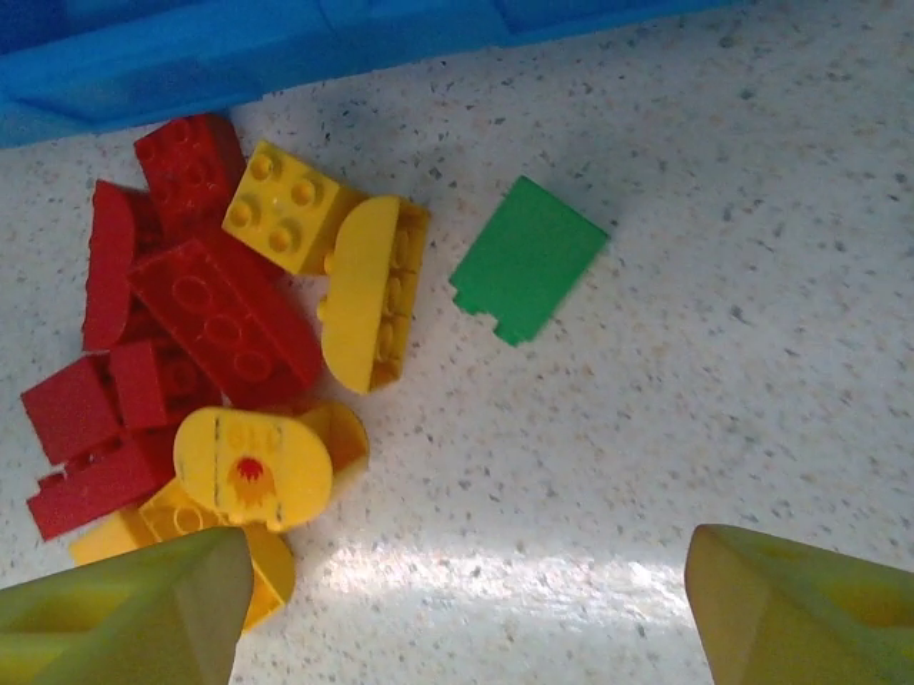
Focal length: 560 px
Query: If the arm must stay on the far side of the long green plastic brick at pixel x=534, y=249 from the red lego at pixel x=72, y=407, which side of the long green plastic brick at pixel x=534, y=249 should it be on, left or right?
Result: Right
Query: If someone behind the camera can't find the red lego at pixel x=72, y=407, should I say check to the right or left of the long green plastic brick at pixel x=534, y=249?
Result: Left
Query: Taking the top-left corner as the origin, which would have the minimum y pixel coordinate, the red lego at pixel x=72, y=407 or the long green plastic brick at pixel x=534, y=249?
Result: The long green plastic brick
